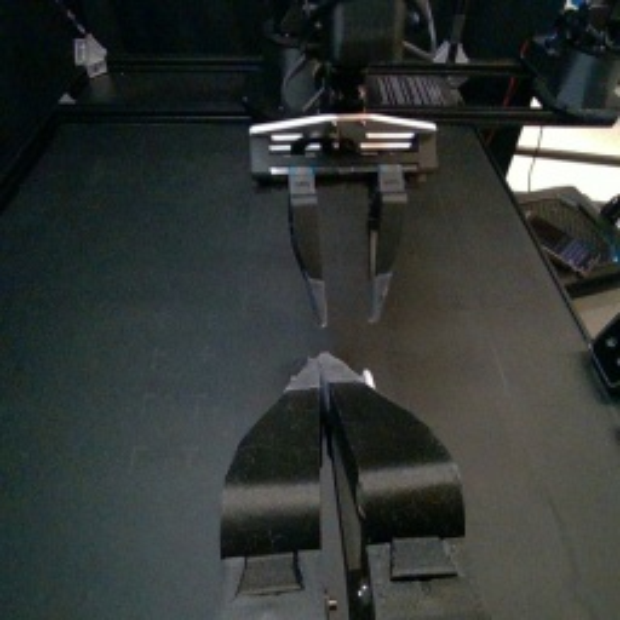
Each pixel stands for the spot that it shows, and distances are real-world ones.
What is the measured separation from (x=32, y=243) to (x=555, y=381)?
62.6cm

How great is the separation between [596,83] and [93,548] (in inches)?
35.94

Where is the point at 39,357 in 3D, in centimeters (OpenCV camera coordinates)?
(-27.6, 3.3, 38.4)

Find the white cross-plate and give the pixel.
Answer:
(337, 136)

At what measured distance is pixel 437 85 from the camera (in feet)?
2.606

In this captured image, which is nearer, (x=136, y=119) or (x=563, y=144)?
(x=136, y=119)

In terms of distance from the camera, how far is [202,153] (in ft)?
1.950

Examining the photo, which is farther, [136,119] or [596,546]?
[136,119]

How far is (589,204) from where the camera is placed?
90.1 centimetres

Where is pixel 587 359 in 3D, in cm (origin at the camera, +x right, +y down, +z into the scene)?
(30.6, 3.7, 41.3)

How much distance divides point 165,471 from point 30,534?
0.105 meters

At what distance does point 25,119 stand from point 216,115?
28.5 cm

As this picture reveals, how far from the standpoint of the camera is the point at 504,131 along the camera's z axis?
92.9 cm

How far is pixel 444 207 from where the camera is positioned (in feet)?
1.807

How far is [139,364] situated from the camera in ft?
1.263

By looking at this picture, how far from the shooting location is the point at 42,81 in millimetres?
608

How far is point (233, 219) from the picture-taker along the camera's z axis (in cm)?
51.2

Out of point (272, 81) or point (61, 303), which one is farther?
point (272, 81)
